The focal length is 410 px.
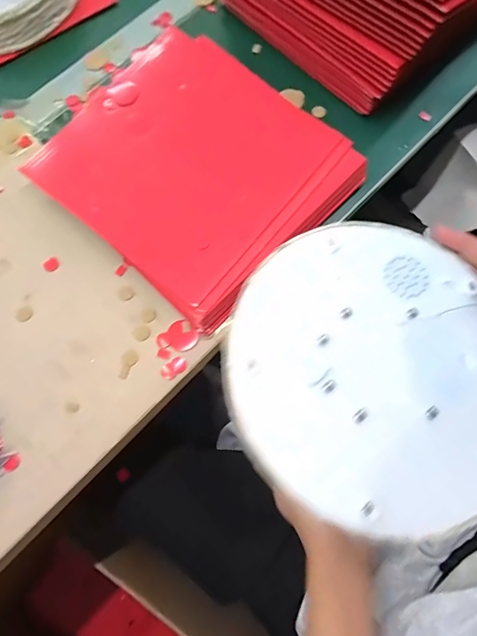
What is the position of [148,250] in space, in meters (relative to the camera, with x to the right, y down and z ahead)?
(-0.081, -0.060, 0.365)

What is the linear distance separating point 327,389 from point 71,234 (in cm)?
28.3

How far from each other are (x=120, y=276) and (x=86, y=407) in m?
0.122

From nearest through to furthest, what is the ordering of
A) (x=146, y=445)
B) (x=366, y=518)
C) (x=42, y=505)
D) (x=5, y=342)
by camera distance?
1. (x=366, y=518)
2. (x=42, y=505)
3. (x=5, y=342)
4. (x=146, y=445)

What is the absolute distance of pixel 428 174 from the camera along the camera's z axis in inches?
24.24

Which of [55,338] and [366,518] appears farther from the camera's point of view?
[55,338]

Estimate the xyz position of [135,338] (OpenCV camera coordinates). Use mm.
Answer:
(-93, 19, 366)

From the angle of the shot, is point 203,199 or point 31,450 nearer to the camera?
point 31,450

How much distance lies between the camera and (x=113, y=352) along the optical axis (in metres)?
0.364

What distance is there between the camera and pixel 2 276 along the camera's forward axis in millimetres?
384

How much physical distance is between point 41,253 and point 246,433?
27.5 centimetres

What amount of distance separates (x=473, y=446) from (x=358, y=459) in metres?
0.079

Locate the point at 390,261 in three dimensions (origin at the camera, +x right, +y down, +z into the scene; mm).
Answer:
(115, -43, 307)

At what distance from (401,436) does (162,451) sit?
287 mm

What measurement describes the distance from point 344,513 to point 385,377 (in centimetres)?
9.0

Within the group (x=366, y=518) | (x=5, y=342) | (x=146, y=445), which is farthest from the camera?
(x=146, y=445)

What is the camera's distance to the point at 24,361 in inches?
14.10

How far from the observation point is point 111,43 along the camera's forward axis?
0.460m

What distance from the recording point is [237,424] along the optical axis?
0.820 feet

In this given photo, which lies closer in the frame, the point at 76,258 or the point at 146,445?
the point at 76,258

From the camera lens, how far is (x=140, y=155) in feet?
1.290

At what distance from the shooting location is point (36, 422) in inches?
13.47

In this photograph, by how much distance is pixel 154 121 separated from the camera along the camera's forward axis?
0.402m
